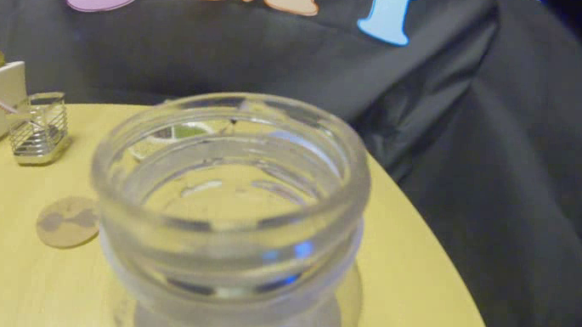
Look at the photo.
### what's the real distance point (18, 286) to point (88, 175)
20.0 cm.

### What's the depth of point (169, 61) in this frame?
65.0 cm.

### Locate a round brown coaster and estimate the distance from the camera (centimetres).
(67, 222), 22.6 cm

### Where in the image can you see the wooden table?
(31, 314)

